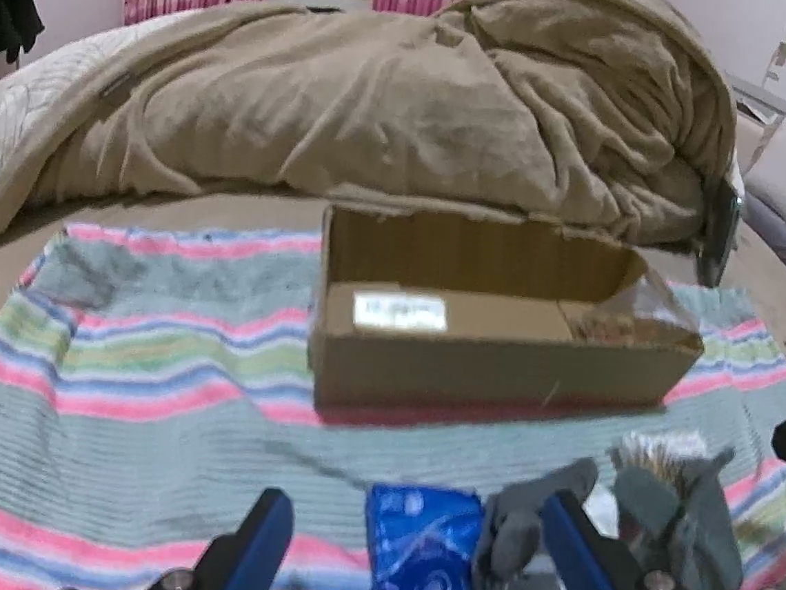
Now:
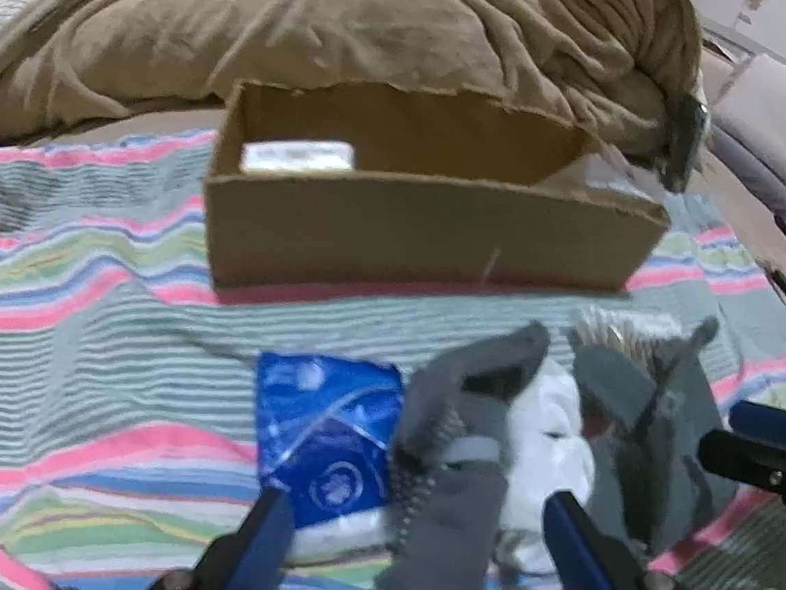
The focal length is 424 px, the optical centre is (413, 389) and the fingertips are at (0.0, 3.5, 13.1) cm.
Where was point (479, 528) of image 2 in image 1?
out of view
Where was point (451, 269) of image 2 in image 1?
[517, 396]
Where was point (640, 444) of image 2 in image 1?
[664, 550]
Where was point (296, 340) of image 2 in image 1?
[391, 463]
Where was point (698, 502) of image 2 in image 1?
out of view
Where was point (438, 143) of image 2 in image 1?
[504, 268]
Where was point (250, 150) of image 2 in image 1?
[359, 301]
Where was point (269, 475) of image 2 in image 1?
[383, 580]
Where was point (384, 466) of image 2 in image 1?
[467, 572]
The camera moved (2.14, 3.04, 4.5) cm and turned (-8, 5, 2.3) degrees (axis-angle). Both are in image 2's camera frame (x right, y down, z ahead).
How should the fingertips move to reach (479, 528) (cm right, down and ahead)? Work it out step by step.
Same point in image 1: out of view, so can't triangulate
Estimated depth ≈ 12.5 cm
Right of the camera ≈ 2.0 cm
Down from the camera ≈ 4.3 cm
Offset = (right, down, depth) - fingertips = (2.0, 4.3, 12.5) - (0.0, 3.5, 13.1) = (2.0, 0.8, -0.6) cm
If I closed now, would that point be between the fingertips? maybe
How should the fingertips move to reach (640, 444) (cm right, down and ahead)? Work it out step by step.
Same point in image 1: (664, 550)
Lens distortion: too large to triangulate
Estimated depth ≈ 15.8 cm
Right of the camera ≈ 9.5 cm
Down from the camera ≈ 2.3 cm
Offset = (right, down, depth) - fingertips = (9.5, 2.3, 15.8) - (0.0, 3.5, 13.1) = (9.5, -1.2, 2.7) cm
If I closed now, would that point be between the fingertips? no
